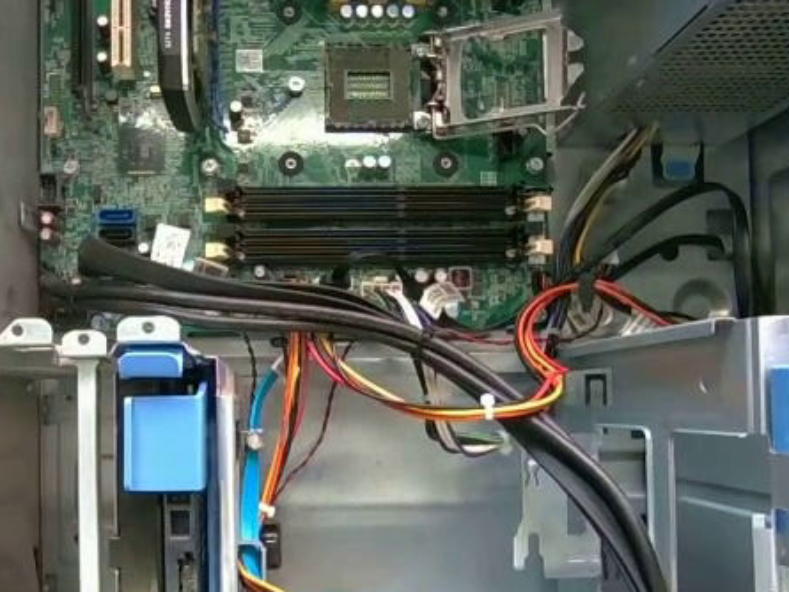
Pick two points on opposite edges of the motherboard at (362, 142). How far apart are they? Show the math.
True size ≈ 24.4 cm
Edge pixels: (41, 142), (545, 142)
Size in the image = 545 - 41 = 504 px
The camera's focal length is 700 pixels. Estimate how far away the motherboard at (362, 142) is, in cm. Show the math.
Distance from the camera = focal length × true size / size in the image = 700 × 24.4 / 504 = 33.9 cm
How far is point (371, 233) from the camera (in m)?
0.332
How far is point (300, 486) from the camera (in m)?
0.352
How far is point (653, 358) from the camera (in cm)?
25.1
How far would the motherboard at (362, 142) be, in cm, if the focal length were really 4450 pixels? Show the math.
Distance from the camera = focal length × true size / size in the image = 4450 × 24.4 / 504 = 215.4 cm
